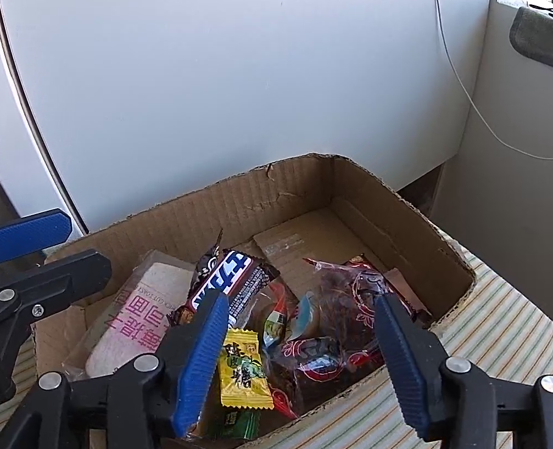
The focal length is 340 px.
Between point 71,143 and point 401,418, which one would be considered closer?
point 401,418

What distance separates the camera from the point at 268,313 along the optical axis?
20.0 cm

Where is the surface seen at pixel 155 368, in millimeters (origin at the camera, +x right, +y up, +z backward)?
(-31, -36, -76)

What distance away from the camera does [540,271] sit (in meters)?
0.494

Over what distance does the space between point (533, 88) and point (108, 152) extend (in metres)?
0.583

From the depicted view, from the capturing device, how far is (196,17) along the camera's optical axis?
208 mm

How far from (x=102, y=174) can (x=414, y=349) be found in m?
0.245

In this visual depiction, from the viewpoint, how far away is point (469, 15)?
374 millimetres

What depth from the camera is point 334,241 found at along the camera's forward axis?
283 mm

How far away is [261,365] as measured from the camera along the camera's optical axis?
0.568 ft

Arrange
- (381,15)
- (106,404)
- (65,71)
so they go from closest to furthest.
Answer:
(106,404), (65,71), (381,15)

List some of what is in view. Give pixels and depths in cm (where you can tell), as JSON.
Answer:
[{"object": "open cardboard box", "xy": [274, 201], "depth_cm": 28.7}, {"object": "blue-white label", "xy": [230, 283]}, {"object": "yellow candy packet", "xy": [241, 371], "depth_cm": 16.7}, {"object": "white panel", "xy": [213, 31], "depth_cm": 22.3}, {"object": "white cable", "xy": [504, 143]}]

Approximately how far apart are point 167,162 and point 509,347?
0.310 meters

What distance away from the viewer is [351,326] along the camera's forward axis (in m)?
0.184

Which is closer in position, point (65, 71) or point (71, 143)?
point (65, 71)

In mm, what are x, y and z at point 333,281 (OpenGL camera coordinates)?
(34, -34, -197)

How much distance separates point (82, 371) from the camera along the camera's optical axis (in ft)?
0.544

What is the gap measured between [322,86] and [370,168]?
0.169m
